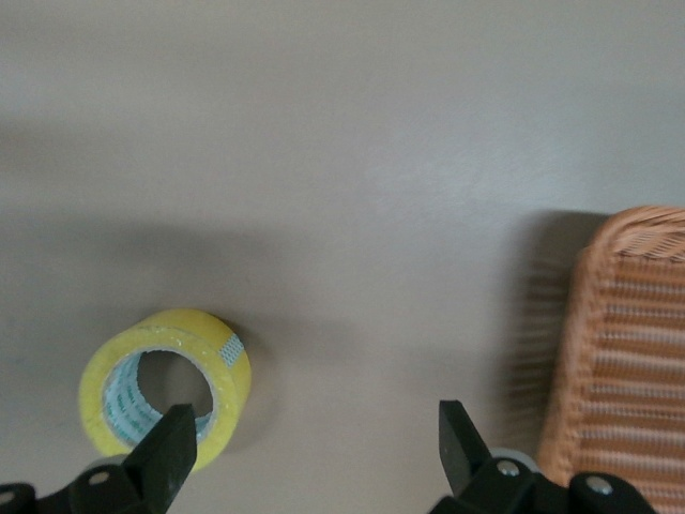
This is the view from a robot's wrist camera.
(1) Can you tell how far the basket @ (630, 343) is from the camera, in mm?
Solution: About 321 millimetres
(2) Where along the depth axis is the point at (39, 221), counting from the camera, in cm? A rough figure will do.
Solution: About 30 centimetres
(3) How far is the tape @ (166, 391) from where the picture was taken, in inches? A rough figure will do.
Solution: About 12 inches
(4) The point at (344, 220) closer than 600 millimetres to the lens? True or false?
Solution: True
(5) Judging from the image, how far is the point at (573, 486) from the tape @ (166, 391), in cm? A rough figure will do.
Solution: About 29 centimetres
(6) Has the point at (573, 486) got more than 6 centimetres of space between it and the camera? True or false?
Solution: True
